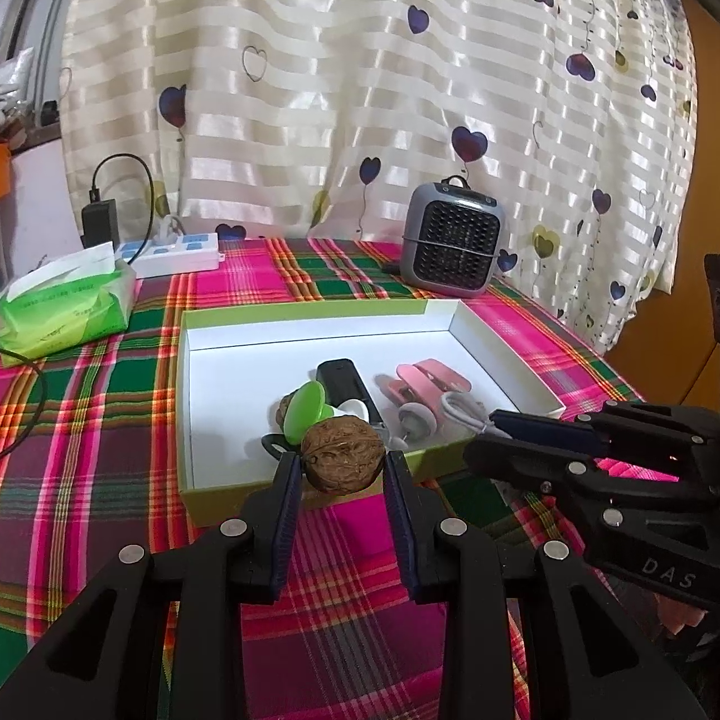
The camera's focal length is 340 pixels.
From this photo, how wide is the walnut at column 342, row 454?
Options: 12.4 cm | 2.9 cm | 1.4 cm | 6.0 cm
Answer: 2.9 cm
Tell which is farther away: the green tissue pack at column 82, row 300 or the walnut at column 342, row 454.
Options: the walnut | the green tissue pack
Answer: the green tissue pack
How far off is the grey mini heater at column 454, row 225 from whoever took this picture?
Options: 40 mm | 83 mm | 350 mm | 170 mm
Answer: 350 mm
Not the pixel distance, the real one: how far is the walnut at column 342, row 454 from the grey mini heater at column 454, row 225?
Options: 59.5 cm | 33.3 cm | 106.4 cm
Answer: 33.3 cm
